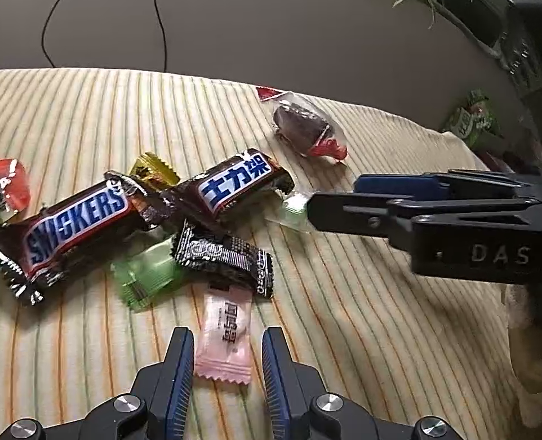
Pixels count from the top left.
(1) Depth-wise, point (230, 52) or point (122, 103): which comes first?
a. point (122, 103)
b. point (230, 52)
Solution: a. point (122, 103)
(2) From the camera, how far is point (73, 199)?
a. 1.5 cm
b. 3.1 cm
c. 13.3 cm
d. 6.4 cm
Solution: c. 13.3 cm
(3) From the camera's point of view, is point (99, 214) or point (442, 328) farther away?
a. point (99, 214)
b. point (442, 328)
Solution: b. point (442, 328)
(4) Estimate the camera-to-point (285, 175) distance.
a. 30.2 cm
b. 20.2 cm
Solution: b. 20.2 cm
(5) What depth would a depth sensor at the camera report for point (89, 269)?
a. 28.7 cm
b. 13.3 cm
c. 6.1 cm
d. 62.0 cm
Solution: b. 13.3 cm
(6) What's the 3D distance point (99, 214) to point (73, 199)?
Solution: 1.5 cm
